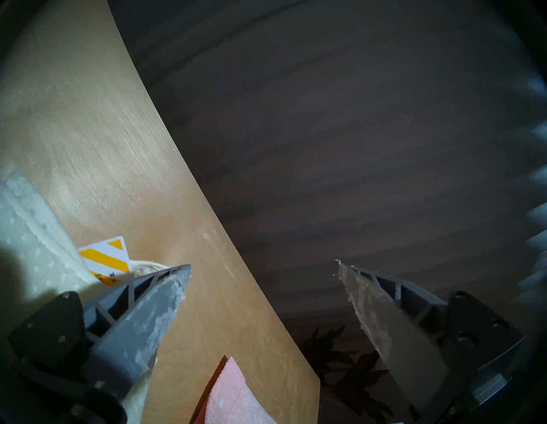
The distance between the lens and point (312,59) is 24.8 in.
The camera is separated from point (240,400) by 10.1 in.
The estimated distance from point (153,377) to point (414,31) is 39.5 in.
